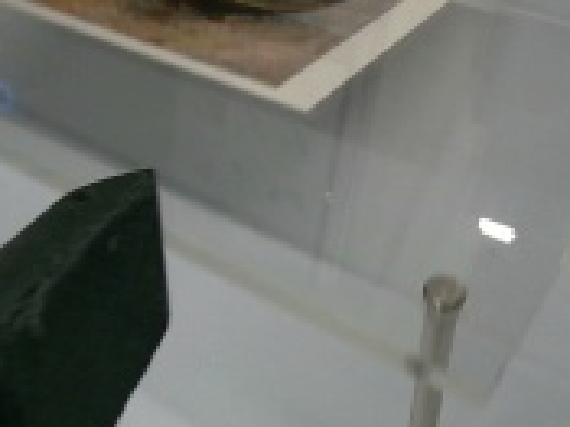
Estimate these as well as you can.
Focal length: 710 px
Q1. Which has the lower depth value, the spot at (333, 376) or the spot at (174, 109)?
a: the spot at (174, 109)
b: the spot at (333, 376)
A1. b

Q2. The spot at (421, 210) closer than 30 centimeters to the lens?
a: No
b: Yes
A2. b

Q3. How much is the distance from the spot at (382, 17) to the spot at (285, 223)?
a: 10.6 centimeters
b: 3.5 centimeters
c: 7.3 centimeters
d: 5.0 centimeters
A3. c

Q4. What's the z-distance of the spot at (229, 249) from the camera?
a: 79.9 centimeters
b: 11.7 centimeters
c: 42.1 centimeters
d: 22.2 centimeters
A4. d

